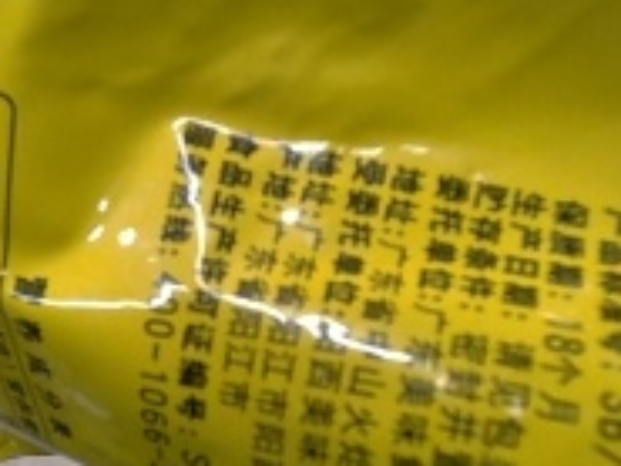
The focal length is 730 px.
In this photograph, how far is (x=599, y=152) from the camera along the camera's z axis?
2.59 inches

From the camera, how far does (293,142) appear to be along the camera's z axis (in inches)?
2.58

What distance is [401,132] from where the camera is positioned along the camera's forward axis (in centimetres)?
6.6

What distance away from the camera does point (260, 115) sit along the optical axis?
6.6cm

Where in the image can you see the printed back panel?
[441,263]

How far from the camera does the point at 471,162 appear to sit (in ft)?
0.214

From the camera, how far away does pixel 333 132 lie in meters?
0.066

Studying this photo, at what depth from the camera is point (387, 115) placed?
66 millimetres

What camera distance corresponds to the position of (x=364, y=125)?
66 mm
